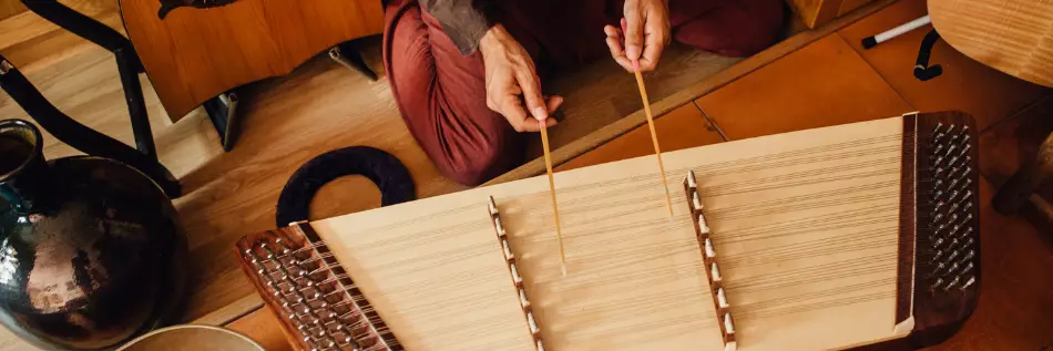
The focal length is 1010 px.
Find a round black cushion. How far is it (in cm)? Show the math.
Pixel: (341, 167)
Endpoints: (278, 197), (405, 167)
Span in the image = sqrt((405 - 278)^2 + (197 - 167)^2) = 130 px
Physical span: about 21.0 cm
Distance = focal length * physical span / span in the image = 1010 * 21.0 / 130 = 163.2 cm
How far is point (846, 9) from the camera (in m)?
1.501
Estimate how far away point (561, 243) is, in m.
1.135
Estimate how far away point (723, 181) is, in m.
1.173
